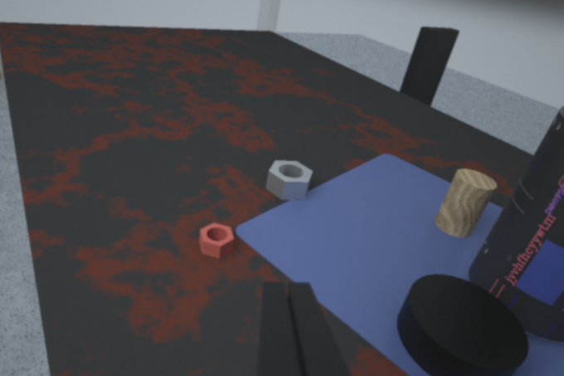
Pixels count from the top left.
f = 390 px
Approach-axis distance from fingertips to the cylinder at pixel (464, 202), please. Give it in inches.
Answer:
6.8
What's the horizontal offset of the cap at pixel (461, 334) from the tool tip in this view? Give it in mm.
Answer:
92 to the right
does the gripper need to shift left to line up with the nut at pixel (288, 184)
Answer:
No.
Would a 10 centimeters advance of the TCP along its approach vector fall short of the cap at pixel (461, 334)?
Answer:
No.
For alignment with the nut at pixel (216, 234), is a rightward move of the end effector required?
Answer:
No.
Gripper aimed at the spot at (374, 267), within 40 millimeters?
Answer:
No.
